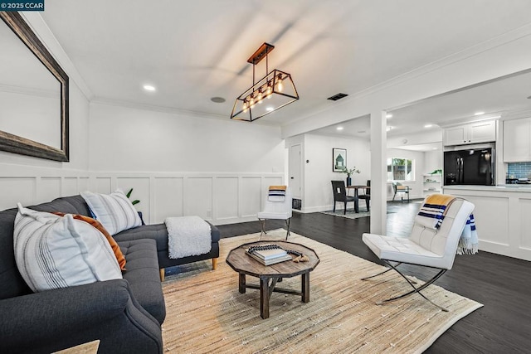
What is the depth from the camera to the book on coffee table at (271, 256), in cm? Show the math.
Edge pixels: (245, 250), (292, 258)
Real size across the view ~ 39.6 cm
Apparent size = sqrt((292 - 245)**2 + (258 - 250)**2) = 48 px
Focal length ~ 220 px
Distance = focal length * real size / apparent size = 220 * 39.6 / 48 = 181.5 cm
